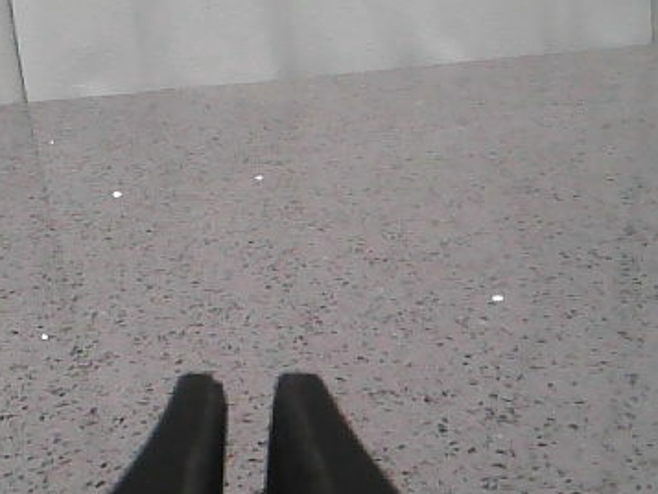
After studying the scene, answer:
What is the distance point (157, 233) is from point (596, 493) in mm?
228

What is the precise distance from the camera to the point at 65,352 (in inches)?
12.66

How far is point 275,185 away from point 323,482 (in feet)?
1.207

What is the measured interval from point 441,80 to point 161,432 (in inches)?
20.89

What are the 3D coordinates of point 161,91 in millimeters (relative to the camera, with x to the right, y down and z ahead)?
(-118, -110, 627)

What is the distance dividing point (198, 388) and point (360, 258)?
0.269 meters

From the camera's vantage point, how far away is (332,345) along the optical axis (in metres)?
0.317

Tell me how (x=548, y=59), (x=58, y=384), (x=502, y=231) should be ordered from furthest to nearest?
(x=548, y=59)
(x=502, y=231)
(x=58, y=384)

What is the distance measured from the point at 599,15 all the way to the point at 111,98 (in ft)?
1.131

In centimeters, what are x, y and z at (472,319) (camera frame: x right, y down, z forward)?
(5.0, 2.5, 32.7)

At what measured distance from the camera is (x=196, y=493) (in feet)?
0.278

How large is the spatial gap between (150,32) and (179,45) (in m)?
0.022

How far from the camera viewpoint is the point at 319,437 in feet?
0.319

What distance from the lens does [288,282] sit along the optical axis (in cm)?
36.0

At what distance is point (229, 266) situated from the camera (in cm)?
37.6

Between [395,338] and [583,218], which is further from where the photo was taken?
[583,218]

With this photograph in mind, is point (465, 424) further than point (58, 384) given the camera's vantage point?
No

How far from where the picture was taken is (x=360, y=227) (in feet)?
1.317

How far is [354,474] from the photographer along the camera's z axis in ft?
0.297

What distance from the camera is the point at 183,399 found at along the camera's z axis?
0.340ft

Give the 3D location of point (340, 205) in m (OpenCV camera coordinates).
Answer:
(0.005, -0.019, 0.425)

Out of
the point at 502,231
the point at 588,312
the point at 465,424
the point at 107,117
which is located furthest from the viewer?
the point at 107,117

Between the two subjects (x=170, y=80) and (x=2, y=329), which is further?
(x=170, y=80)
